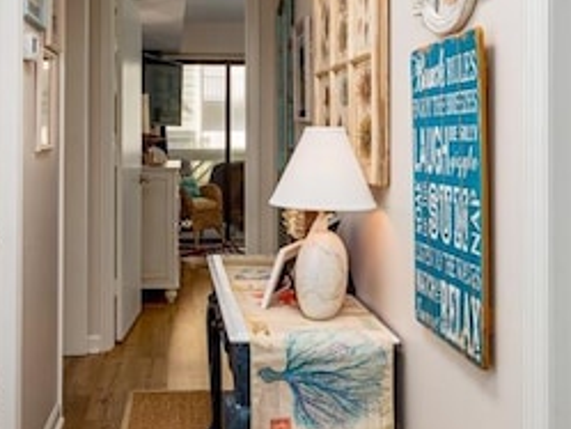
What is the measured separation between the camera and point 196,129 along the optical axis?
915 centimetres

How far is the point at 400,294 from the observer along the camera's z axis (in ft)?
6.65

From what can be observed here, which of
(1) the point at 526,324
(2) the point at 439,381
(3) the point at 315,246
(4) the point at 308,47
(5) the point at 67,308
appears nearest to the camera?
(1) the point at 526,324

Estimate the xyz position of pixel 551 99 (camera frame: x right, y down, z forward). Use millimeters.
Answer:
(415, -186, 1161)

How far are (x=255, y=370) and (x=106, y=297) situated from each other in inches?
99.5

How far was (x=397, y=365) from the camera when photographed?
199 cm

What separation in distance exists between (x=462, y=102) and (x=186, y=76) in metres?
7.91

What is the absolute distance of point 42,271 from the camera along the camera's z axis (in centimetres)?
280

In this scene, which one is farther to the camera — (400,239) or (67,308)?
(67,308)

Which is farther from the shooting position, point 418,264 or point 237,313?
point 237,313

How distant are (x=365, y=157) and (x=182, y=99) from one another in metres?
7.00

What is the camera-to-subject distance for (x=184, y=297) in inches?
225

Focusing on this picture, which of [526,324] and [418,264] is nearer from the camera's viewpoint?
[526,324]

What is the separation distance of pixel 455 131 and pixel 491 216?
0.21 meters

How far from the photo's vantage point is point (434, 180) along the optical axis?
166 centimetres

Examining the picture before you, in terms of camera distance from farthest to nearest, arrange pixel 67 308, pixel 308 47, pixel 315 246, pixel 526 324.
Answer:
pixel 67 308 → pixel 308 47 → pixel 315 246 → pixel 526 324

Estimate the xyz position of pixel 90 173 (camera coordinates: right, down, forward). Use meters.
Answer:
(-1.14, -0.24, 4.03)

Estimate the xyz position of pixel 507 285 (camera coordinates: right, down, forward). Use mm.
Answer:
(392, 119, 1359)

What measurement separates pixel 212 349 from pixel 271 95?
184 centimetres

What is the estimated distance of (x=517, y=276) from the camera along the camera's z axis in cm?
132

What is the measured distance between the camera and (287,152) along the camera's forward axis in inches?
157

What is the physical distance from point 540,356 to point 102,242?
10.7 feet

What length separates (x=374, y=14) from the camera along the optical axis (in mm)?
2011
